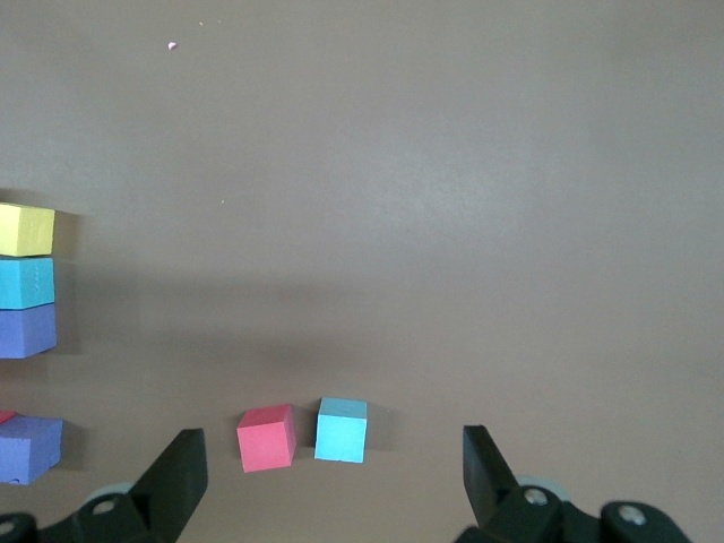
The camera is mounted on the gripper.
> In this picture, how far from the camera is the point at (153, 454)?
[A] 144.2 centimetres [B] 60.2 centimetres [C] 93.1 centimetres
B
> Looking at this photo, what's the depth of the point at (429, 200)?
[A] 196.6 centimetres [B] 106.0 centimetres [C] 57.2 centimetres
C
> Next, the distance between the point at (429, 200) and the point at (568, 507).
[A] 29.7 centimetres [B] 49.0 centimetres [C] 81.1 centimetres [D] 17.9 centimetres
B
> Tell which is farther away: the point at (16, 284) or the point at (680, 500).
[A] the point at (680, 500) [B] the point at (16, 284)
A
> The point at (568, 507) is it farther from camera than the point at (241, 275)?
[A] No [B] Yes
A
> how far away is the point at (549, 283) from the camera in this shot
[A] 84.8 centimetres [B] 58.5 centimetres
B
